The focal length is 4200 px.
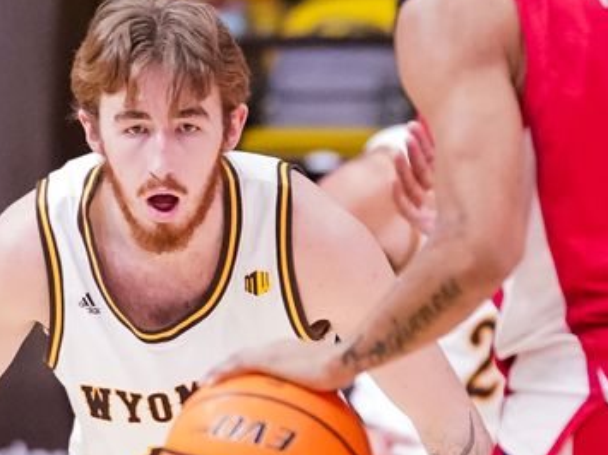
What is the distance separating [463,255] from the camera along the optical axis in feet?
19.5

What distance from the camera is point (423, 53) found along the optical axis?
6.09 meters

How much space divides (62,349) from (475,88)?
2047 millimetres

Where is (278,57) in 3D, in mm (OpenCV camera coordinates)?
(-90, -595, 14670)

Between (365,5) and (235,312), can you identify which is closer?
(235,312)

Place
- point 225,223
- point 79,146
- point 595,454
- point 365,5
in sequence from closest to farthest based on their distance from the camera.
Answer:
point 595,454
point 225,223
point 79,146
point 365,5

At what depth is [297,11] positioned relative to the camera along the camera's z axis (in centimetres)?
1537

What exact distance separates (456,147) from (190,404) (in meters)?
0.88

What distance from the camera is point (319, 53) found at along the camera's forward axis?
46.6ft

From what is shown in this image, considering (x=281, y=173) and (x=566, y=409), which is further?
(x=281, y=173)

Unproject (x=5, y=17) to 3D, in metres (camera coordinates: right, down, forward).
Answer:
(-0.77, -0.54, 10.89)

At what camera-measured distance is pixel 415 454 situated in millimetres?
11080

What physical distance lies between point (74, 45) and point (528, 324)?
4.77 m

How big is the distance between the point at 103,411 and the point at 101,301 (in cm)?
24

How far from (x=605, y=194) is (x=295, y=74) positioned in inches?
320

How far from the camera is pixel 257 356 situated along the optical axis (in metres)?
6.53

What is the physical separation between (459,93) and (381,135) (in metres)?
4.46

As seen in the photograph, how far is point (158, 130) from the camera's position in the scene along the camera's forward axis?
7422 mm

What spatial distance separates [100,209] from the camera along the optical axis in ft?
26.0

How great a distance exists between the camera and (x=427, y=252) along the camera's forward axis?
19.9 feet

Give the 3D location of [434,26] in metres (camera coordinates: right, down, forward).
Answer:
(0.19, -0.29, 6.09)

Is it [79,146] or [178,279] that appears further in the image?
[79,146]

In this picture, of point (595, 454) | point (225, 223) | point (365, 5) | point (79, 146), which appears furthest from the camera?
point (365, 5)
